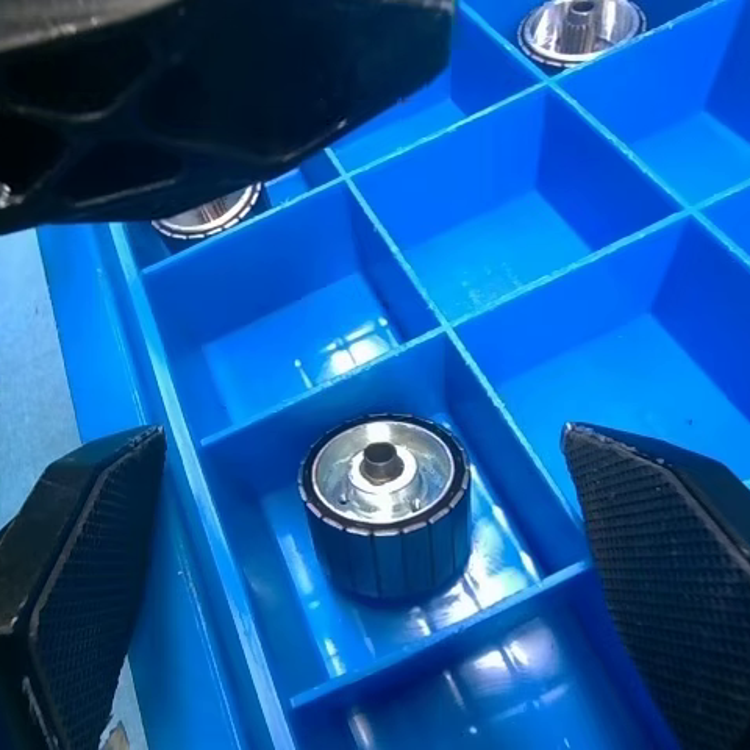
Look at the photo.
Jaw opening for the shiny ribbed metal roller at pixel column 386, row 480, in centimeters? Format: JSON

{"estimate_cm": 2.7}

